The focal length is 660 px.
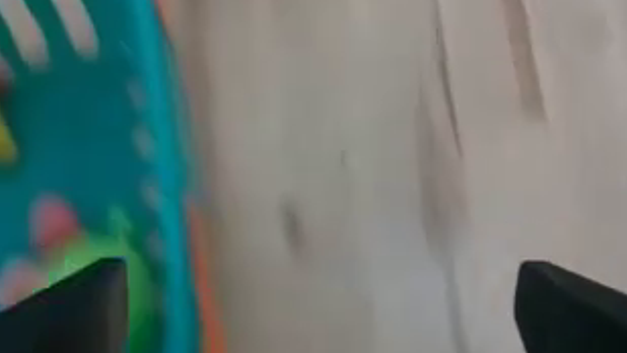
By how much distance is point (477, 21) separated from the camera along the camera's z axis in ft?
1.125

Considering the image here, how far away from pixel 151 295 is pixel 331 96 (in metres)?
0.131

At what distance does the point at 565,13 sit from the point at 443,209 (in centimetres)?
12.3

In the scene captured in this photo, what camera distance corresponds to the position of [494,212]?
0.318 metres

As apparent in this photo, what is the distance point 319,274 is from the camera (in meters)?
0.309

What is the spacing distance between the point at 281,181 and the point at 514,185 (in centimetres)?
11.1

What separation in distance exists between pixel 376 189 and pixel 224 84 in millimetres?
93

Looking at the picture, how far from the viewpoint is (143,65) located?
22.6 cm

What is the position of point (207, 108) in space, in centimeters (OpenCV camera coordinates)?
(-5.4, -3.4, 33.0)

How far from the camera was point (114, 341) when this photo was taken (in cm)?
9.5

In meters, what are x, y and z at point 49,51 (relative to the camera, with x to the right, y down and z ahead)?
(-0.136, -0.064, 0.328)

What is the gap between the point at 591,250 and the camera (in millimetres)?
314

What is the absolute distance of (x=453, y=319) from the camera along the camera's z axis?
0.305m

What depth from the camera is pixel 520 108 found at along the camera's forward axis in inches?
13.04

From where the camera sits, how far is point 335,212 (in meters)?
0.317

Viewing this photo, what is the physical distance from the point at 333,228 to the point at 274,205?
1.19 inches

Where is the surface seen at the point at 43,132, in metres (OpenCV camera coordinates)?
(-0.137, -0.022, 0.323)

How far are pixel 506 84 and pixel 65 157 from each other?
22.3 centimetres
